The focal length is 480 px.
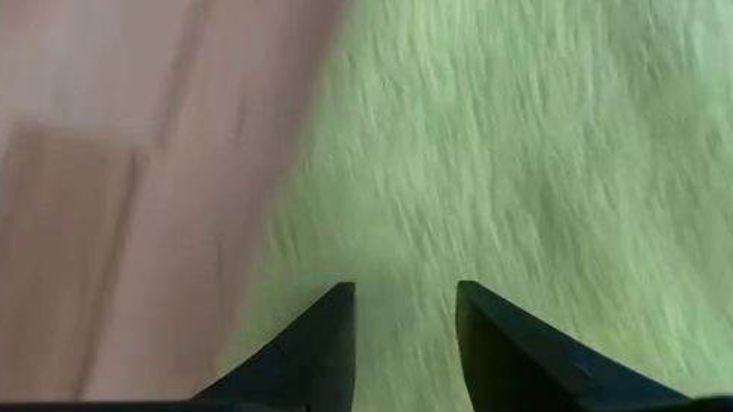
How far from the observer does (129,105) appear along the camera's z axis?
5.19 inches

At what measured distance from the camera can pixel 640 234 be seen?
129 mm

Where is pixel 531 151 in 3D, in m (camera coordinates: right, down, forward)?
(0.045, -0.015, 0.133)

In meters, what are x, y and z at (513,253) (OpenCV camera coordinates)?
(0.039, 0.013, 0.127)

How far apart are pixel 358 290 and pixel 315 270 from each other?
12 millimetres

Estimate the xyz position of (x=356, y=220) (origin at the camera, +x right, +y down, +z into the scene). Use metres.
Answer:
(-0.003, 0.004, 0.127)

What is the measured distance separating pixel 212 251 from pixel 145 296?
0.020 meters

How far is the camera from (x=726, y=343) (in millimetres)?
123

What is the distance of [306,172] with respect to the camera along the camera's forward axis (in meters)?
0.129

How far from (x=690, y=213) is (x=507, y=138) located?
0.053m

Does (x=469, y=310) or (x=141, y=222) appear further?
(x=141, y=222)

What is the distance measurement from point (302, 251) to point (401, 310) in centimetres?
3.0

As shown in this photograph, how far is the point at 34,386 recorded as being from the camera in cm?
11.6

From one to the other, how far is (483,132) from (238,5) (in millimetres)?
79

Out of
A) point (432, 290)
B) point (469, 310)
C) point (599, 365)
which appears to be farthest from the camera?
point (432, 290)

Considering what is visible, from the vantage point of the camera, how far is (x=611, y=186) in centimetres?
13.1

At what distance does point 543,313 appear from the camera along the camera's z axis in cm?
12.4

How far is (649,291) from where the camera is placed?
126 mm

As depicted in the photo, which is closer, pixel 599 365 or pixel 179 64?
pixel 599 365

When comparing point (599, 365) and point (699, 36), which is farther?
point (699, 36)

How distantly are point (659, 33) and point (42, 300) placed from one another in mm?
185

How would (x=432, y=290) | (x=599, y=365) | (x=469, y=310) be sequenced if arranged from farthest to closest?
(x=432, y=290), (x=469, y=310), (x=599, y=365)

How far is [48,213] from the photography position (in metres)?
0.125
